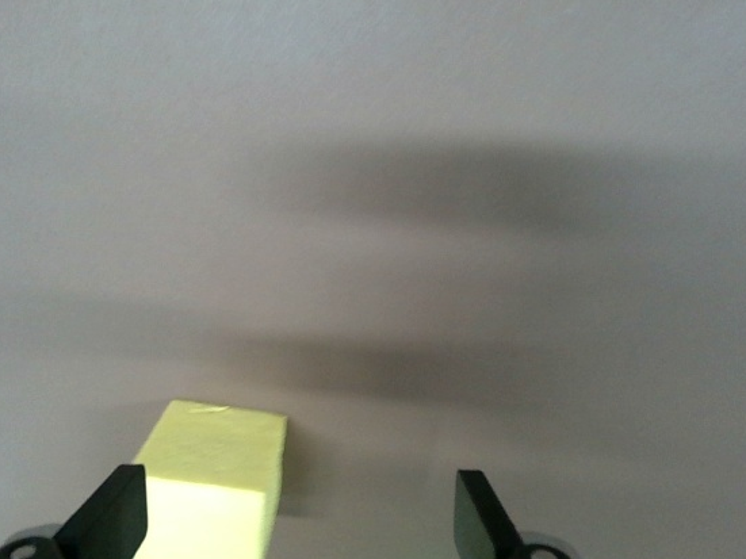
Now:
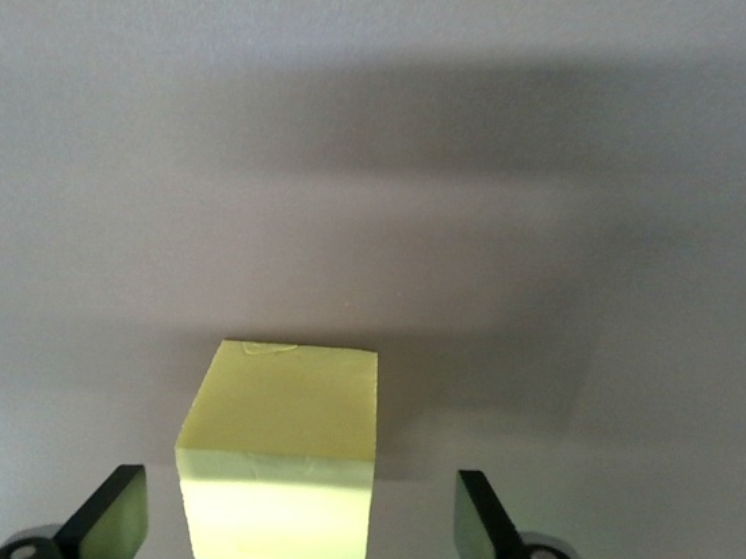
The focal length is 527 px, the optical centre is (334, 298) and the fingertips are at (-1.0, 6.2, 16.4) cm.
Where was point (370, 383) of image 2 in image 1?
[277, 438]
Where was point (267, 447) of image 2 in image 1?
[195, 480]
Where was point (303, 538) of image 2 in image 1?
[215, 548]
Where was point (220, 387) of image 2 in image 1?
[166, 435]
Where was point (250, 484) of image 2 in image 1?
[179, 505]
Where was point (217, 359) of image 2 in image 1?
[166, 414]
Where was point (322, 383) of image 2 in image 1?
[241, 436]
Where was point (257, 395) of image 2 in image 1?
[191, 443]
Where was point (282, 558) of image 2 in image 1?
out of view
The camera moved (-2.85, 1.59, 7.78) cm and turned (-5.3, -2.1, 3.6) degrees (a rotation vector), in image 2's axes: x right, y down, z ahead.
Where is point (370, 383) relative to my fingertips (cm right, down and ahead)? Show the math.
Same point in image 1: (277, 438)
Lens distortion: small
With the camera's turn undone = (277, 438) rotated by (5.3, 2.1, -3.6) degrees = (305, 389)
Shift in x = 305 - 370 = -65 px
Pixels from centre = 305 - 334 = -29 px
Depth = (focal length × move right - pixels from centre × move ahead) / shift = (527 × (-2.85) - (-29) × 7.78) / (-65) = (-1501.95 - (-225.62)) / (-65) = -1276.33 / (-65) = 19.6 cm
Right of the camera = (x - centre x) × depth / focal length = (370 - 334) × 19.6 / 527 = 1.3 cm
Down from the camera = (y - centre y) × depth / focal length = (383 - 298) × 19.6 / 527 = 3.2 cm
Offset = (right, down, depth) - fingertips = (1.3, 3.2, 19.6) - (-1.0, 6.2, 16.4) = (2.3, -3.0, 3.2) cm
Would closing now pinch that exact spot? no
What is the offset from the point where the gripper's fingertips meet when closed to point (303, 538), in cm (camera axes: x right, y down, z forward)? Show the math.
Same point in image 1: (215, 548)
Lens distortion: small
With the camera's turn undone = (215, 548) rotated by (5.3, 2.1, -3.6) degrees = (253, 495)
Shift in x = 253 - 303 = -50 px
Pixels from centre = 253 - 334 = -81 px
Depth = (focal length × move right - pixels from centre × move ahead) / shift = (527 × (-2.85) - (-81) × 7.78) / (-50) = (-1501.95 - (-630.18)) / (-50) = -871.77 / (-50) = 17.4 cm
Right of the camera = (x - centre x) × depth / focal length = (303 - 334) × 17.4 / 527 = -1.0 cm
Down from the camera = (y - centre y) × depth / focal length = (538 - 298) × 17.4 / 527 = 7.9 cm
Offset = (right, down, depth) - fingertips = (-1.0, 7.9, 17.4) - (-1.0, 6.2, 16.4) = (0.0, 1.7, 1.0) cm
Would closing now pinch that exact spot? no
